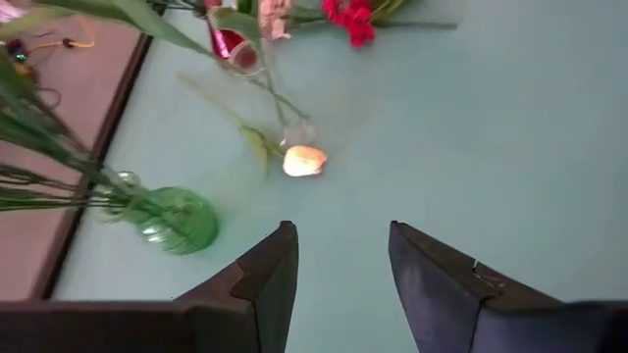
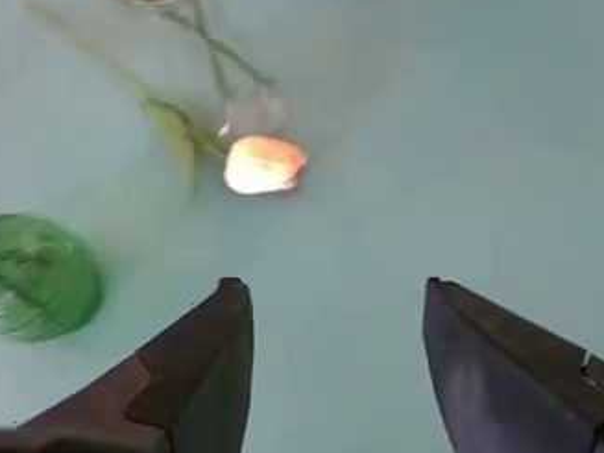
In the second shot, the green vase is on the left.
